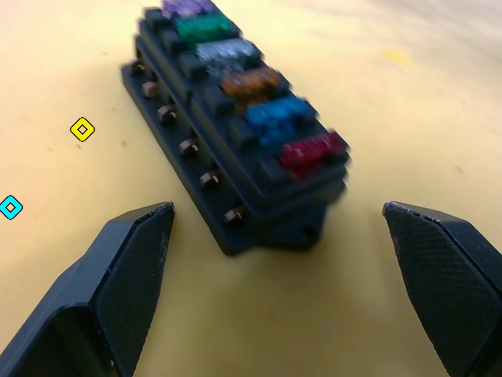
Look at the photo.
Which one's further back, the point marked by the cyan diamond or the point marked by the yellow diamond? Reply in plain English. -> The point marked by the yellow diamond, it's more distant.
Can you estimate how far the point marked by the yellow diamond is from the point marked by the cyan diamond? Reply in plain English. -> They're about 3.8 cm apart.
